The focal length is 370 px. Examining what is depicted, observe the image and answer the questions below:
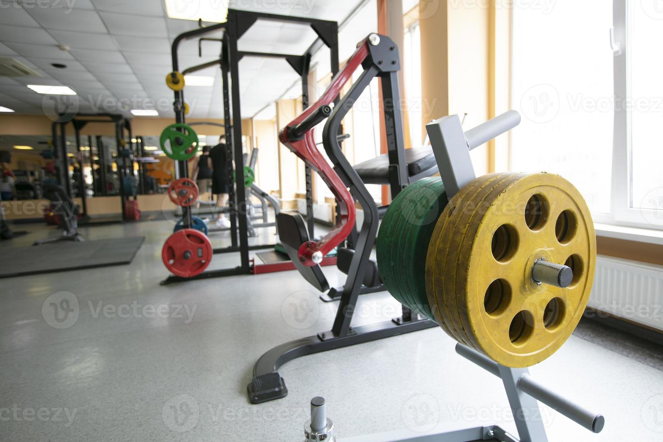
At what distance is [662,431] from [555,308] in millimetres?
933

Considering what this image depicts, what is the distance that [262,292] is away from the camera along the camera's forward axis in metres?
3.03

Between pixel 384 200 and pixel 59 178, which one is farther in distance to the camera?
pixel 59 178

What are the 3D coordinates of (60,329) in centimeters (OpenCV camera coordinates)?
(-175, 70, 240)

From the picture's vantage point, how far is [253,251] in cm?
461

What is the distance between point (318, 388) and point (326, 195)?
555 centimetres

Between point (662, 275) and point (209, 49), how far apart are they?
5.42 metres

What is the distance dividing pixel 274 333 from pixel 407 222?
1.57 metres

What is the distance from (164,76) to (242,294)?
4924mm

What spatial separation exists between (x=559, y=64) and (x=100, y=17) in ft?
14.8

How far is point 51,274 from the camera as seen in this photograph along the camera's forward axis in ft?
12.3

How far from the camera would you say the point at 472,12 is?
2.89 metres

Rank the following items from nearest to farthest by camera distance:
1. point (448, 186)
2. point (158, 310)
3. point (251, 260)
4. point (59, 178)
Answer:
point (448, 186), point (158, 310), point (251, 260), point (59, 178)

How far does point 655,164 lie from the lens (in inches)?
79.4

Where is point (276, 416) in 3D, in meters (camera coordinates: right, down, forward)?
(-0.21, 0.76, 1.44)

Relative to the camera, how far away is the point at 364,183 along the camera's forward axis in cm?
201

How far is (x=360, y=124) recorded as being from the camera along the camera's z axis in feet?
19.2

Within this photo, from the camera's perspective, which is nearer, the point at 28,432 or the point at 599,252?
the point at 28,432

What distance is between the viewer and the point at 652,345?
1911mm

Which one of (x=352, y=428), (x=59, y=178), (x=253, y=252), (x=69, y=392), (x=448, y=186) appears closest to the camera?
(x=448, y=186)

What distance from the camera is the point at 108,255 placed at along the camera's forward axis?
461cm

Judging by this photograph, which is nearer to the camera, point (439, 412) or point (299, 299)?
point (439, 412)

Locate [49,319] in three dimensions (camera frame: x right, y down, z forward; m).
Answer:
(-1.93, 0.68, 2.54)
